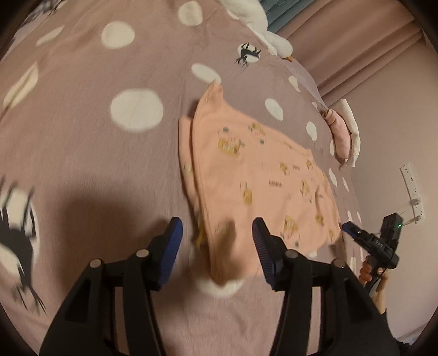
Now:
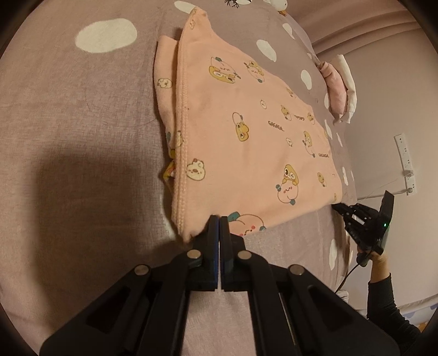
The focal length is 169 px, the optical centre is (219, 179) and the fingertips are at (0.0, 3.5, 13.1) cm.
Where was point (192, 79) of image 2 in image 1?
[206, 162]
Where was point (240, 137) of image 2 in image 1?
[245, 203]
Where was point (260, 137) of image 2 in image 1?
[262, 198]
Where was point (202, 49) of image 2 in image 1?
[212, 125]
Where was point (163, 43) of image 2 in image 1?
[183, 124]
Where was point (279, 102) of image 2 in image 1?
[279, 159]
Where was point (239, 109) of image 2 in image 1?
[244, 177]
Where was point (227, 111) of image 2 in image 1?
[234, 182]
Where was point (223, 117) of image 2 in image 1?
[231, 189]
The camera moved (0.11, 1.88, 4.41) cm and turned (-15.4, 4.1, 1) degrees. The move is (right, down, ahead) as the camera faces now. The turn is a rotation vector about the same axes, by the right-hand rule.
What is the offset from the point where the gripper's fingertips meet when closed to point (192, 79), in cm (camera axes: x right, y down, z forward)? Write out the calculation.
In image 1: (206, 162)
Lens distortion: too large to triangulate
Estimated depth ≈ 12.1 cm
Right of the camera ≈ -2.2 cm
Down from the camera ≈ -8.3 cm
Offset = (right, down, depth) − fingertips = (-2.2, -8.3, 12.1) − (0.0, 3.5, 13.1) = (-2.2, -11.8, -1.0) cm
Between the fingers? no
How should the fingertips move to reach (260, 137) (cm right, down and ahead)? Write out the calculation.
In image 1: (262, 198)
Lens distortion: too large to triangulate
Estimated depth ≈ 16.5 cm
Right of the camera ≈ 4.2 cm
Down from the camera ≈ -4.3 cm
Offset = (right, down, depth) − fingertips = (4.2, -4.3, 16.5) − (0.0, 3.5, 13.1) = (4.2, -7.8, 3.4) cm
Between the fingers? no
